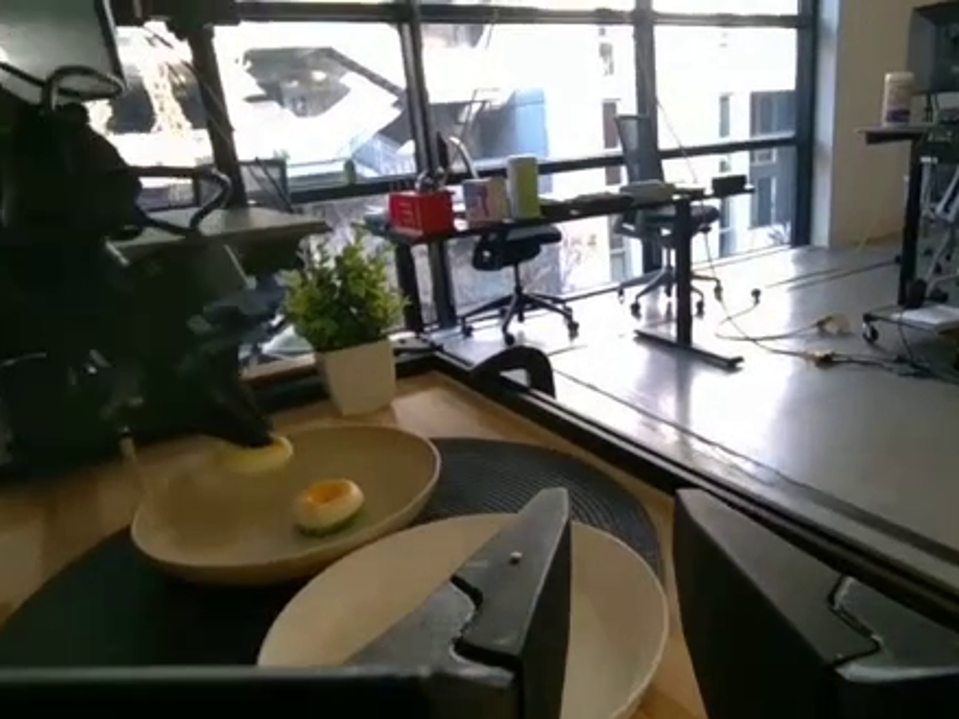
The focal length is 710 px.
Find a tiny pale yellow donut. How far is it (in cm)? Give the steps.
Location: (330, 499)
Edge pixels: (296, 507), (359, 507)
Size in pixels = 359 − 296 = 63 px
Real size ≈ 4.2 cm
Depth = focal length × real size / size in pixels = 710 × 4.2 / 63 = 47.3 cm
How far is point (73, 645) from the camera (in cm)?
38.4
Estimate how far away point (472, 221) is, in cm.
261.1
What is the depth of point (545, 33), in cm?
384.8
